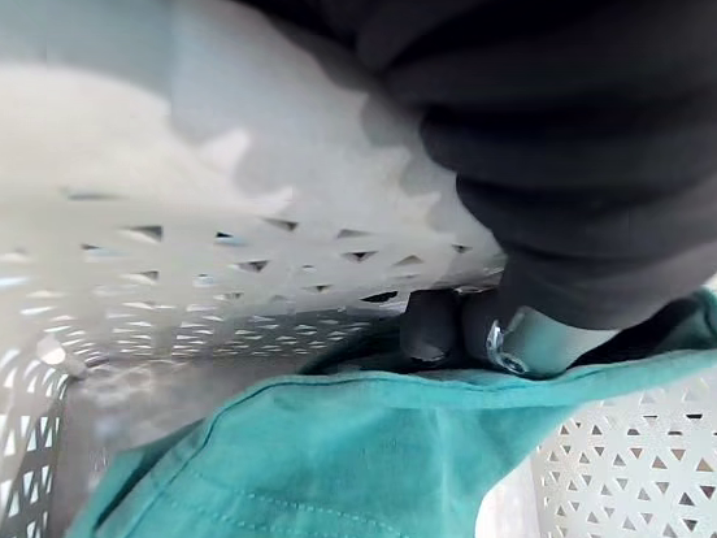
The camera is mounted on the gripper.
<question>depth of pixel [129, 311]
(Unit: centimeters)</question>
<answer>Approximately 13.0 centimeters.</answer>
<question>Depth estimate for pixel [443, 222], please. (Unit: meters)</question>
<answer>Approximately 0.085 meters.</answer>
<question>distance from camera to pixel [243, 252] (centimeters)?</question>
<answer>Approximately 9.4 centimeters.</answer>
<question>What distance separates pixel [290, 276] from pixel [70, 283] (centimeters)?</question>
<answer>Approximately 5.4 centimeters.</answer>
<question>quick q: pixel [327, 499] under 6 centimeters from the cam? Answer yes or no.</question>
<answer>No.</answer>
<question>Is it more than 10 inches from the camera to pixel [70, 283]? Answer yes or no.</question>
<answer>No.</answer>
